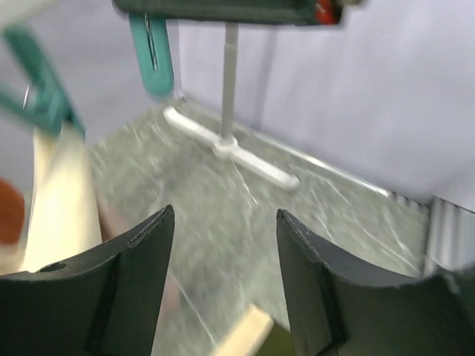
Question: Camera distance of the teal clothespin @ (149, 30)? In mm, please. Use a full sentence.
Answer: The picture puts the teal clothespin @ (149, 30) at a depth of 124 millimetres.

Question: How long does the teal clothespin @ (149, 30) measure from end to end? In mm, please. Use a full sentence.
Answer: The overall length of the teal clothespin @ (149, 30) works out to 34 millimetres.

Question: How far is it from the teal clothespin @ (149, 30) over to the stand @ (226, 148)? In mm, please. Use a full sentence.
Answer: The estimated distance from the stand @ (226, 148) to the teal clothespin @ (149, 30) is 530 millimetres.

